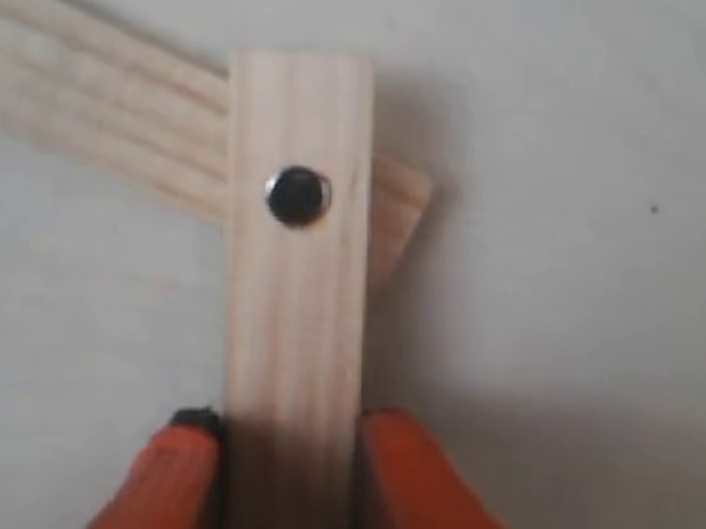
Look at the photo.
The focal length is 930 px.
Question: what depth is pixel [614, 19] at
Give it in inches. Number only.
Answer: 5.3

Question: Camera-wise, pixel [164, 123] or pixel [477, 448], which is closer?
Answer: pixel [164, 123]

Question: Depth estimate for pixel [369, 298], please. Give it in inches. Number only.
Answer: 5.0

